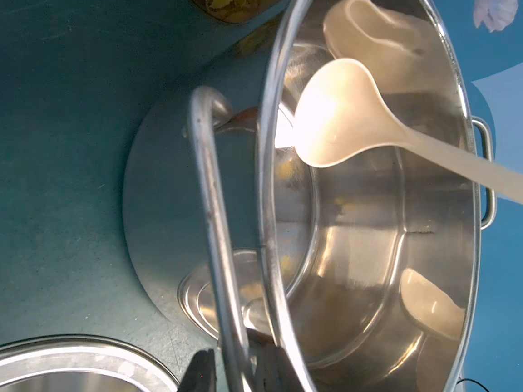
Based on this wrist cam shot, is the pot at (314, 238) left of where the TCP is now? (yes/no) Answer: No.
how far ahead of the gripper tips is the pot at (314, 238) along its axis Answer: 220 mm.
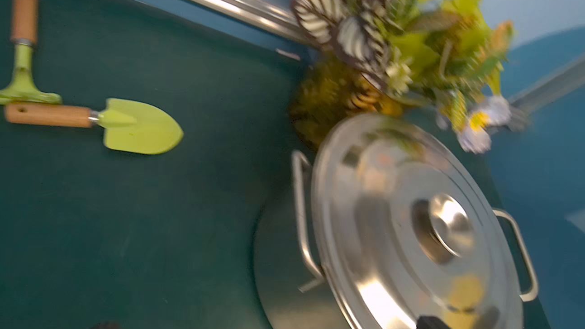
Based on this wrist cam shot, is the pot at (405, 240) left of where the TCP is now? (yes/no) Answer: No.
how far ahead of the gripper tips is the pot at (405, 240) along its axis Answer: 132 mm.
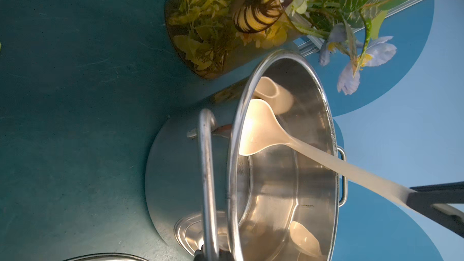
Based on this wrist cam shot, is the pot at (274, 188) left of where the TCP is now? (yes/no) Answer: No.
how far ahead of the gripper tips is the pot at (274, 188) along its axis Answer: 207 mm.
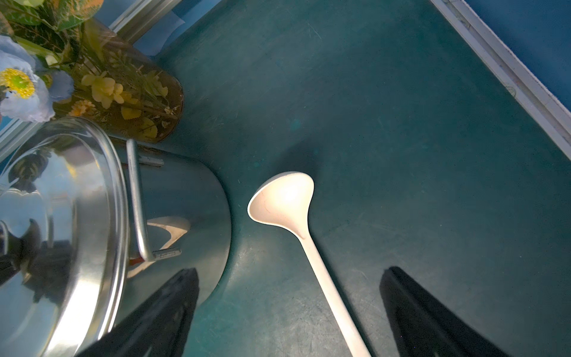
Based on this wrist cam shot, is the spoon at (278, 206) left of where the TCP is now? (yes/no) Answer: Yes.
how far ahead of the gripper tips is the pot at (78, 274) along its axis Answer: 46 mm.
